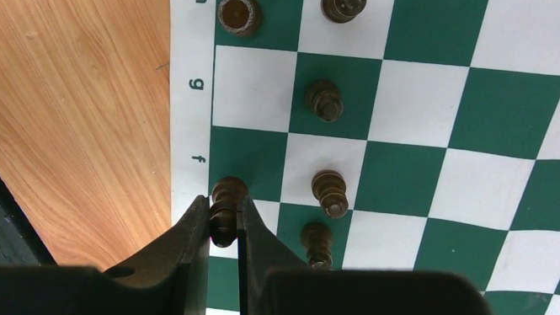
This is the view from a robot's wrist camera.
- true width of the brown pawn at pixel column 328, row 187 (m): 0.013
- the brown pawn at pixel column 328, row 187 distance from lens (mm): 166
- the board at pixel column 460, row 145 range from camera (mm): 166
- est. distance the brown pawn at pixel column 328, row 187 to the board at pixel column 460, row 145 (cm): 6.4
